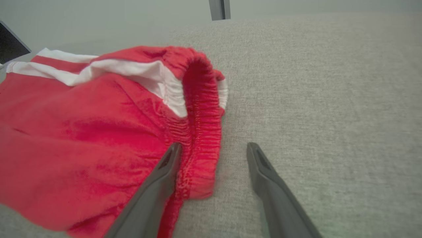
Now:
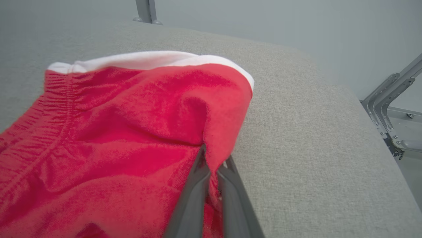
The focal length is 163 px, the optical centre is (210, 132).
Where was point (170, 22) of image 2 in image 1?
[244, 18]
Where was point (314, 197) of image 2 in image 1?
out of view
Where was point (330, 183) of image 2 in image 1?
out of view
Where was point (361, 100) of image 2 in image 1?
out of view
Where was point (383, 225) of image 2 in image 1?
out of view
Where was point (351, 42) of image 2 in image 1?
out of view
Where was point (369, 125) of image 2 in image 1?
out of view
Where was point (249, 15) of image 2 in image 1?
out of view
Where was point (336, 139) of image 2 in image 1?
out of view
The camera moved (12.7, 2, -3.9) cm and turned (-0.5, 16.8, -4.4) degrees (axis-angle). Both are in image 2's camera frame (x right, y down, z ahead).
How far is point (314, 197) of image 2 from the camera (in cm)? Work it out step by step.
Same point in image 1: out of view, so can't triangulate
Depth by eye ~ 13.8 cm
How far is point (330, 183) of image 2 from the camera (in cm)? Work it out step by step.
Same point in image 1: out of view, so can't triangulate
Depth by eye ~ 14.8 cm
